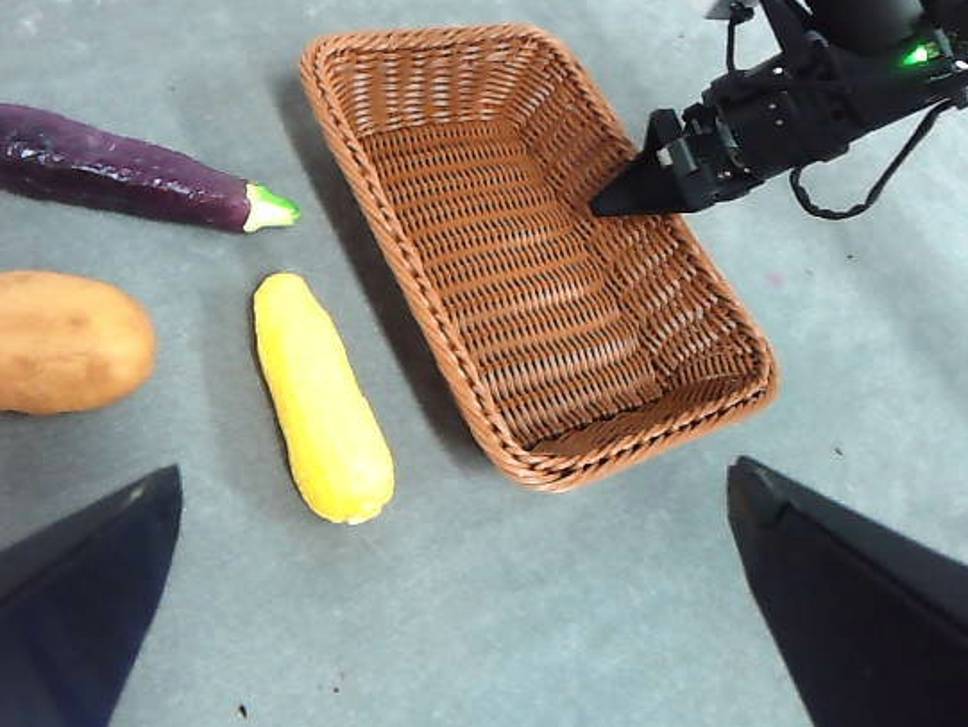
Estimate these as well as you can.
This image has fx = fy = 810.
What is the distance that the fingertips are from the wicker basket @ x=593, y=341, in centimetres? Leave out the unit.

36.9

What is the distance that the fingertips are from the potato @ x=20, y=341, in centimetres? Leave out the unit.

26.7

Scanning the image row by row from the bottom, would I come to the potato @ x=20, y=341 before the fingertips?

no

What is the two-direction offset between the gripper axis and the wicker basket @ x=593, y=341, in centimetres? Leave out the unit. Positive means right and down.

(8.2, 11.0)

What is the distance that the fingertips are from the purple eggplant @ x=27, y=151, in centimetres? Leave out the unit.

35.8

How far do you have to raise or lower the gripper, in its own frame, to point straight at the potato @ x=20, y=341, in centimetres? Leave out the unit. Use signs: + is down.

5.1

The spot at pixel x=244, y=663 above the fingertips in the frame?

no

